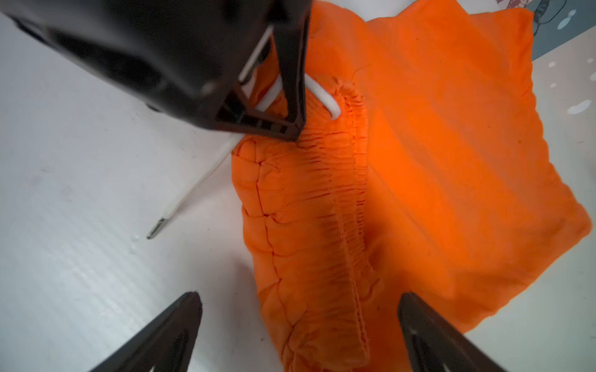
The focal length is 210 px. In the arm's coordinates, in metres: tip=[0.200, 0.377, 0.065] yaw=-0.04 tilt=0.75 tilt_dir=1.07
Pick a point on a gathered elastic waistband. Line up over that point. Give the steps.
Gathered elastic waistband: pixel (338, 200)
Where the gripper would land: (281, 288)
Error right in the image ~ 0.031 m
Error up in the image ~ 0.047 m
Image right, in the arm's axes = (cos(yaw), sin(yaw)) = (cos(-0.04), sin(-0.04)) = (0.999, -0.040)
Image up, in the arm's axes = (-sin(yaw), cos(yaw)) = (0.040, 0.999)
Move = error right * image right + error up * image up = 0.031 * (0.999, -0.040) + 0.047 * (0.040, 0.999) = (0.033, 0.046) m
New position = tip + move = (0.200, 0.377) + (0.033, 0.046) = (0.233, 0.423) m
Distance to move = sqrt(0.033**2 + 0.046**2) = 0.057 m
Lined up already (within 0.02 m)? 0.057 >= 0.02, so no
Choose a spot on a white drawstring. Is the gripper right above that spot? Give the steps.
White drawstring: pixel (176, 203)
Where the gripper would land: (281, 288)
Error right in the image ~ -0.060 m
Error up in the image ~ 0.045 m
Image right, in the arm's axes = (cos(yaw), sin(yaw)) = (cos(-0.04), sin(-0.04)) = (0.999, -0.040)
Image up, in the arm's axes = (-sin(yaw), cos(yaw)) = (0.040, 0.999)
Move = error right * image right + error up * image up = -0.060 * (0.999, -0.040) + 0.045 * (0.040, 0.999) = (-0.058, 0.047) m
New position = tip + move = (0.200, 0.377) + (-0.058, 0.047) = (0.142, 0.424) m
Distance to move = sqrt((-0.058)**2 + 0.047**2) = 0.075 m
Lined up (within 0.02 m)? 0.075 >= 0.02, so no
